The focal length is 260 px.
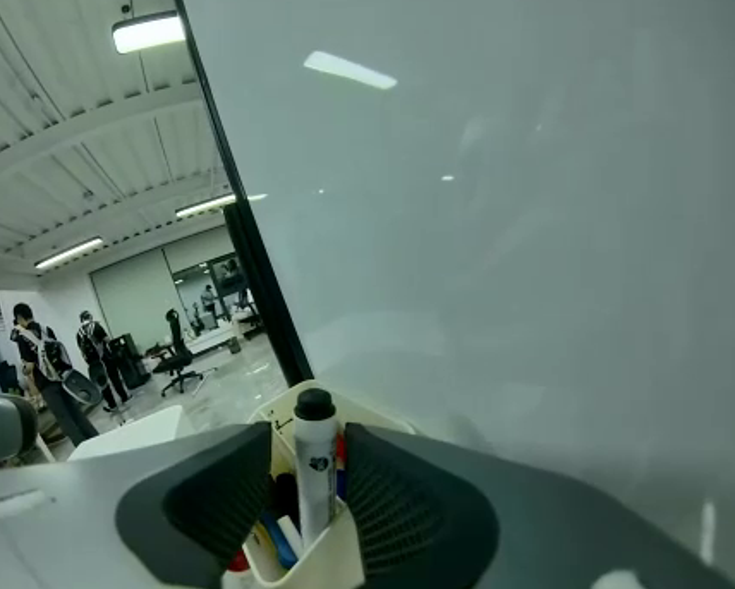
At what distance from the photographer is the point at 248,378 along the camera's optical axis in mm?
2971

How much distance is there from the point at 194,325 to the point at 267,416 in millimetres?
4338

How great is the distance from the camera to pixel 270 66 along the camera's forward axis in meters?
0.112

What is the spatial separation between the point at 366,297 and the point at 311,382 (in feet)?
0.397

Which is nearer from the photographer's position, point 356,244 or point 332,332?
point 356,244

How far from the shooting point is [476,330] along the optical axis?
9.6cm

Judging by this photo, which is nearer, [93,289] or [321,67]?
[321,67]

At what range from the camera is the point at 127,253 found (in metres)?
2.933

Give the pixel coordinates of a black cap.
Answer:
[315,404]

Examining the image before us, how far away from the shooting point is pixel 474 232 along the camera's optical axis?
8.4cm

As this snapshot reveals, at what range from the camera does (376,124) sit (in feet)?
0.297

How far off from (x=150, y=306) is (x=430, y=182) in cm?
463.6

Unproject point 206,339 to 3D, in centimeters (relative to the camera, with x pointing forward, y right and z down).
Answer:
(376.4, -265.0, 75.3)

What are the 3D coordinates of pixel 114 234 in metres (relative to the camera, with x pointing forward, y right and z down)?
(2.632, -3.597, -0.916)

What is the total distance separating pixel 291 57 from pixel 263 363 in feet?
11.836

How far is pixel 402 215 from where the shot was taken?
10.1cm

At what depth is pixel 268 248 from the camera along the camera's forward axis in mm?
197

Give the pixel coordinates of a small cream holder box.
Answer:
(303, 576)

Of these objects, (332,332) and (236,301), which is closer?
(332,332)
